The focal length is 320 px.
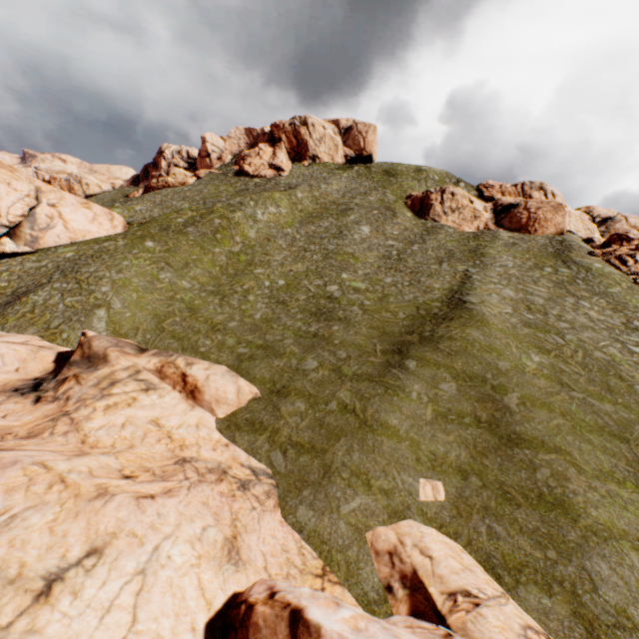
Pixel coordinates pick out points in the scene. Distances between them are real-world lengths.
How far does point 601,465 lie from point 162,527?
17.7m

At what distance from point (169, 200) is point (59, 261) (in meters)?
36.4

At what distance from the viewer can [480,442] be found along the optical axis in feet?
50.6

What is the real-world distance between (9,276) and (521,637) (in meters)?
40.3

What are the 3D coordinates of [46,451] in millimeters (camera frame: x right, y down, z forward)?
(-8313, 4027, 9727)

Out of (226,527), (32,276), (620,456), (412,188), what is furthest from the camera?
(412,188)

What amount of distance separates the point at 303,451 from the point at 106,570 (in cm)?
894

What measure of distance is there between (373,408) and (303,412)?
3.80 meters

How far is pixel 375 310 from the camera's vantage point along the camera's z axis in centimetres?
2858

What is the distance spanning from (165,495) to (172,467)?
8.21 ft

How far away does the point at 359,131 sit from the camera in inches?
3073

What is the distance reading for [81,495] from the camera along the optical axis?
788 cm

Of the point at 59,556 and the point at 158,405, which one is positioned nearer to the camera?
the point at 59,556

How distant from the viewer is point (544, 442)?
15.2 meters

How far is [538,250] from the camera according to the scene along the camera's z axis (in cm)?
3962

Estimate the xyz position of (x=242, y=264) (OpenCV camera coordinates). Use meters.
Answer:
(-8.90, -6.37, 36.75)

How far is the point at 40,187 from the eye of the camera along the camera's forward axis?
34.2 m

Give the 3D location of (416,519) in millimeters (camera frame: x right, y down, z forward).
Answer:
(3730, 7670, 12242)

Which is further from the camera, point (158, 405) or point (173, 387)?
point (173, 387)

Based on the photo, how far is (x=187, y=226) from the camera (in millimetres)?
39531

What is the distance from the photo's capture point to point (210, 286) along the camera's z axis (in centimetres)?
3200

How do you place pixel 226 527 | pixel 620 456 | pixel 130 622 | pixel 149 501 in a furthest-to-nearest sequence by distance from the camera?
pixel 620 456
pixel 226 527
pixel 149 501
pixel 130 622

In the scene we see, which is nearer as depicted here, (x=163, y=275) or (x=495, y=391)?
(x=495, y=391)
